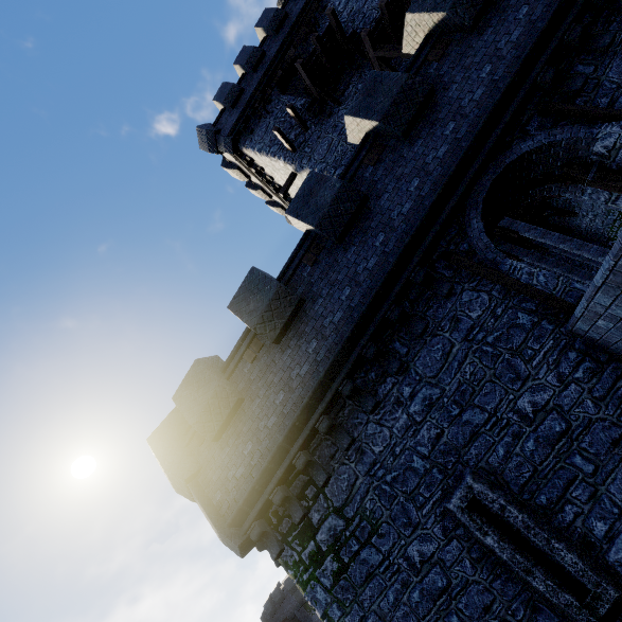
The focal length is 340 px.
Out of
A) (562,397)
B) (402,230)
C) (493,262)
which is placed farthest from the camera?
(402,230)

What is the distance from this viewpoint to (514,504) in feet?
19.0

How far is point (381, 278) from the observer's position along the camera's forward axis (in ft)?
25.2

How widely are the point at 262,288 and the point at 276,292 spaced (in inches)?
18.1

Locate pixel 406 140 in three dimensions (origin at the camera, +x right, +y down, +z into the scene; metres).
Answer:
(2.35, -4.21, 8.35)

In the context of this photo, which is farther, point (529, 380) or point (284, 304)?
point (284, 304)

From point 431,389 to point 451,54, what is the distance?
8.10m

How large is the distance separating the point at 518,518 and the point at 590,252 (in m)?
10.4

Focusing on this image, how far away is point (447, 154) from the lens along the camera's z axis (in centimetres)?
770

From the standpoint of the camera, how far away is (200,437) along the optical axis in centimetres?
917

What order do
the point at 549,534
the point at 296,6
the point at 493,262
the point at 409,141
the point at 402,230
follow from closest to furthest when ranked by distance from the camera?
1. the point at 549,534
2. the point at 493,262
3. the point at 402,230
4. the point at 409,141
5. the point at 296,6

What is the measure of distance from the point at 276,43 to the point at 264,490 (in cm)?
2340

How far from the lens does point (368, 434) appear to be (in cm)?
748

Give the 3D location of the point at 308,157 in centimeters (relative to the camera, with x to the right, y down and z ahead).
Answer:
(-12, -770, 1698)

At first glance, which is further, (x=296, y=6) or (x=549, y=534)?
(x=296, y=6)

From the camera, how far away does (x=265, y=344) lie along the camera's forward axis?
8927mm

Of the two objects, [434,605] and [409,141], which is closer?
[434,605]

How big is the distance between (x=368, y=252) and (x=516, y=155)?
374 cm

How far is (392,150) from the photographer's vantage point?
8473mm

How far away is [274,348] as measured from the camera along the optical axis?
8.75 metres

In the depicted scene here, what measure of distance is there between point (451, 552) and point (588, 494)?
8.20ft

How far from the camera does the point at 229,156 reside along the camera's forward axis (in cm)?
2153

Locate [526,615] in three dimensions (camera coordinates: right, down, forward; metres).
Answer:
(3.47, 4.91, 5.49)
